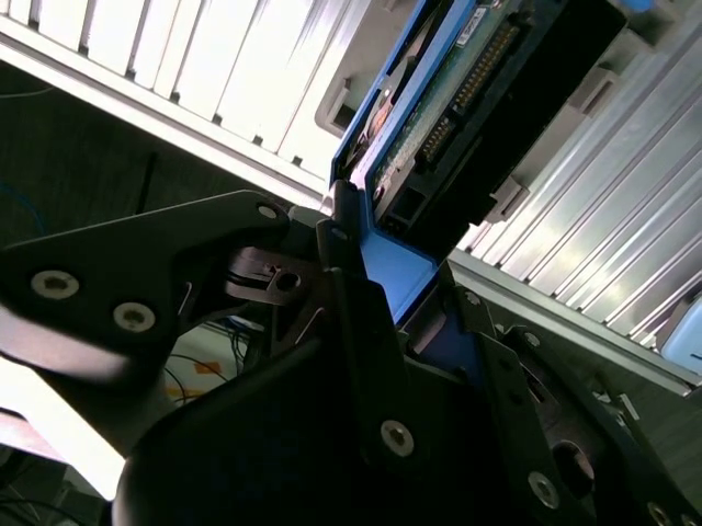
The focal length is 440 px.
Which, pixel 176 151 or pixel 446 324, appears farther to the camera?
pixel 176 151

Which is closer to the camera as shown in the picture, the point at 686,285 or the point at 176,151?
the point at 686,285

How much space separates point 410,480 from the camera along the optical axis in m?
0.062

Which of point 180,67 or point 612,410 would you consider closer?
point 180,67

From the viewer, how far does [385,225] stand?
0.134 m

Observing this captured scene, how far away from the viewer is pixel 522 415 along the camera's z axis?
85 millimetres

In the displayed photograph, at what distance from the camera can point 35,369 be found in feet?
0.213

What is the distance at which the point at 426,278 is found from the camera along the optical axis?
0.448 ft

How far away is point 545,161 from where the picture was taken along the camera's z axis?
400 mm

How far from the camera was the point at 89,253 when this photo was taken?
0.075 m

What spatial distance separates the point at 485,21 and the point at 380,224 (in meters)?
0.063

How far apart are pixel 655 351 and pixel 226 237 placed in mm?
598

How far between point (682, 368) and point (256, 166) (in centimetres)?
56.6

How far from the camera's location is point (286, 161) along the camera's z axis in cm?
41.1

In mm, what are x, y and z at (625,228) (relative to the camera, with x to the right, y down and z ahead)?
(282, -33, 440)

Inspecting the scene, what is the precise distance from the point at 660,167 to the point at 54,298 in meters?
0.490

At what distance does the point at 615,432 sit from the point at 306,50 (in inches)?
13.87

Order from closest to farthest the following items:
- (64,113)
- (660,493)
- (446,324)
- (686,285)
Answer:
(660,493), (446,324), (686,285), (64,113)

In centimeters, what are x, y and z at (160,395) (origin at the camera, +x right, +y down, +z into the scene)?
(-3.2, 2.2, 7.2)

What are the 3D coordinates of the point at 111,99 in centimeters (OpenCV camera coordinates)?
(-21.1, -14.3, 38.0)

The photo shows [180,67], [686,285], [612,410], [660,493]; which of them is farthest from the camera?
[612,410]

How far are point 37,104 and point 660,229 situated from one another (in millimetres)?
1468

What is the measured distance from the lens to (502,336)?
12.5cm
